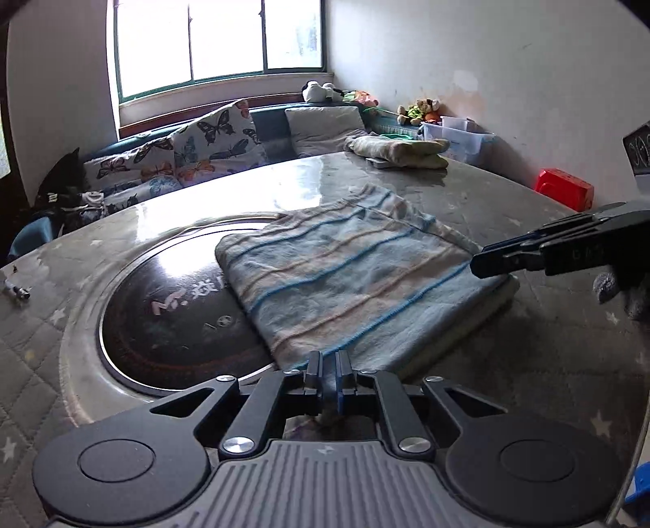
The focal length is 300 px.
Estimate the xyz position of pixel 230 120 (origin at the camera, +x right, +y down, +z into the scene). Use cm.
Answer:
(-62.4, -105.4, 164.6)

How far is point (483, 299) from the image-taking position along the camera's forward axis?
205 mm

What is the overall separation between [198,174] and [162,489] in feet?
6.08

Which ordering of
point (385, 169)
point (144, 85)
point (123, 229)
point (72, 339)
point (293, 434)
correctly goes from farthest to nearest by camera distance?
point (144, 85), point (385, 169), point (123, 229), point (72, 339), point (293, 434)

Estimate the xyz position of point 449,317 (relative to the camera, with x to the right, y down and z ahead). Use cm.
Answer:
(8.0, 2.1, 18.7)

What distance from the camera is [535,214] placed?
0.39 metres

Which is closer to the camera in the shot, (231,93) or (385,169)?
(385,169)

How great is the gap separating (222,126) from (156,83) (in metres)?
1.19

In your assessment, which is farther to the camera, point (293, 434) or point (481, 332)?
point (481, 332)

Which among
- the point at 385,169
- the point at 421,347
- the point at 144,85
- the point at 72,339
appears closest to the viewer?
the point at 421,347

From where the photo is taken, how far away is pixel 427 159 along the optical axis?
0.55 metres

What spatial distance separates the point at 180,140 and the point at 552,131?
2.23 metres

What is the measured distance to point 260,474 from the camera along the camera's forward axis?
52mm

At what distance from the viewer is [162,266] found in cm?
29.2

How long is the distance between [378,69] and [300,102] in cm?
79.5

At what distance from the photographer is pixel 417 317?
0.19 metres

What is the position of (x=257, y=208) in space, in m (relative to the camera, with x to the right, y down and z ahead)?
(-0.098, -0.105, 0.399)

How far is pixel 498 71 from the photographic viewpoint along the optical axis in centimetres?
130.9

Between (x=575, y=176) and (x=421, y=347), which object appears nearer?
(x=421, y=347)

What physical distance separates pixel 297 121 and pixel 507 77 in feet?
4.84

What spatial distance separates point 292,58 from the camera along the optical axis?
2.42 metres

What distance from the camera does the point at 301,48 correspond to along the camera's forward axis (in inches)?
94.31

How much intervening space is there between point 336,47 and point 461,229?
10.243 ft
